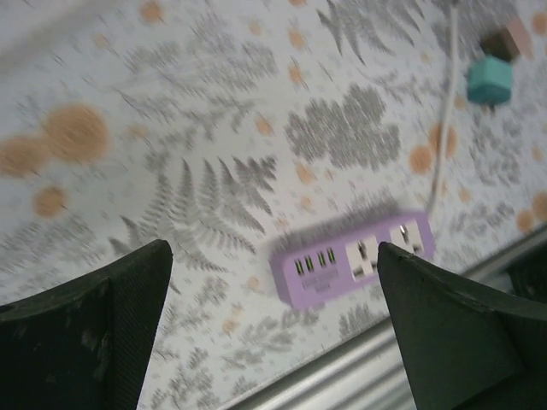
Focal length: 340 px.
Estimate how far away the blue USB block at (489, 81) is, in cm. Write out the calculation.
Actual span ≈ 5.2 cm
Edge pixels: (487, 104), (493, 57)
Span in pixels = √((493 − 487)² + (104 − 57)²) = 47 px
Depth = focal length × actual span / span in pixels = 340 × 5.2 / 47 = 37.6 cm
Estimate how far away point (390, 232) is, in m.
0.312
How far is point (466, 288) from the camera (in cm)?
8.9
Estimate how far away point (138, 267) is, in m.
0.115
